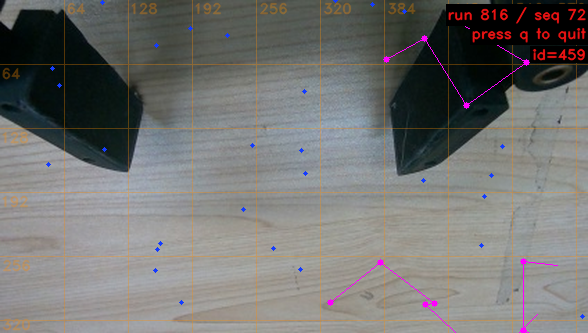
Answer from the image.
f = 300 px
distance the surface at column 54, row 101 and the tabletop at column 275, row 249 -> About 9.0 cm.
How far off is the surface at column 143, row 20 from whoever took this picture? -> Somewhere near 8.8 cm.
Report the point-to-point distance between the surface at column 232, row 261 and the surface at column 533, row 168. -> Roughly 12.3 cm.
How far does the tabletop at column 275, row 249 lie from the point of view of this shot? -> It's about 12.6 cm away.
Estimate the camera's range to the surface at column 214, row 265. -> 13.0 cm from the camera.
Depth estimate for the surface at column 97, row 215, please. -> Around 11.8 cm.
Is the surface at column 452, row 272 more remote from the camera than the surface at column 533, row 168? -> yes
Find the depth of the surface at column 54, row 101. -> About 6.1 cm from the camera.
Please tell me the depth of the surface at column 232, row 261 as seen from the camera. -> Around 12.9 cm.
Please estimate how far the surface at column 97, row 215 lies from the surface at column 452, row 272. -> 15.1 cm or so.
